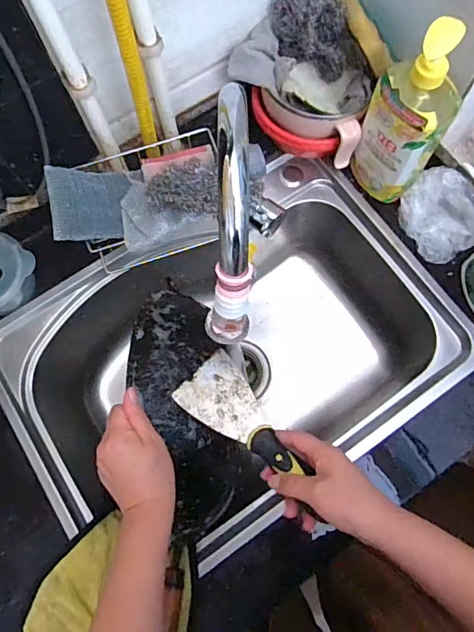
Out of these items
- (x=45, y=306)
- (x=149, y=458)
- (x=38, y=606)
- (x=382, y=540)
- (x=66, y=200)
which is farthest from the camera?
(x=45, y=306)

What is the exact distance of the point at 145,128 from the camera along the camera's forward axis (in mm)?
562

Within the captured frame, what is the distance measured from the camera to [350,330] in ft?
2.664

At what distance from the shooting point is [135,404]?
1.597 feet

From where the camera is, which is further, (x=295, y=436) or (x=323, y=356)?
(x=323, y=356)

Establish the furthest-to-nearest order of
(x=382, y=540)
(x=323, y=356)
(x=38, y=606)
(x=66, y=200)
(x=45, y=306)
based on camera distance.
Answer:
1. (x=323, y=356)
2. (x=45, y=306)
3. (x=38, y=606)
4. (x=66, y=200)
5. (x=382, y=540)

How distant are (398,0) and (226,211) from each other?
17.31 inches

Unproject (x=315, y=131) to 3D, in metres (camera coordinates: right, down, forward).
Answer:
(0.110, -0.259, 0.641)

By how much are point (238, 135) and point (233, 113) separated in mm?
22

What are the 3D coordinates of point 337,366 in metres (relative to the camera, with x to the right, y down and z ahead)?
(0.174, 0.086, 0.812)

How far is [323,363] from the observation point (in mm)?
821

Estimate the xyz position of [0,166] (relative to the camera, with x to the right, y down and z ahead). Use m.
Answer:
(-0.282, -0.179, 0.552)

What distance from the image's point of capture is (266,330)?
85.7 centimetres

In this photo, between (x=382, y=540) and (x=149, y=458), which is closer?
(x=382, y=540)

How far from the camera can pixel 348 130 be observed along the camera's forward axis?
60.9cm

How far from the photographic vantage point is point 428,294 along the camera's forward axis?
0.655 m

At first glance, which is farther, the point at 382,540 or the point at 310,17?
the point at 310,17

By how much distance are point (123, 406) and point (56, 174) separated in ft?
0.851

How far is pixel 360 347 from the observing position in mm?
801

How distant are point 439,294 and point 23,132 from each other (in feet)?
1.896

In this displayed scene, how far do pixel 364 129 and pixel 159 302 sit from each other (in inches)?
13.87

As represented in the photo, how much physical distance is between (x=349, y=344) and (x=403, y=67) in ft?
1.435

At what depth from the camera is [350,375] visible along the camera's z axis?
80.0cm
